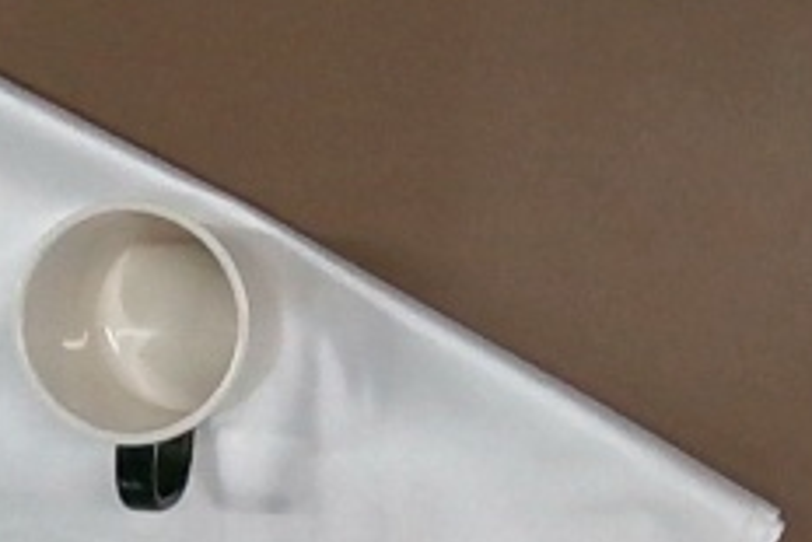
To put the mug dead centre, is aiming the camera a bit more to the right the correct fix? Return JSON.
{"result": "no"}
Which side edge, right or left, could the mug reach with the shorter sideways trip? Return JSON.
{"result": "left"}
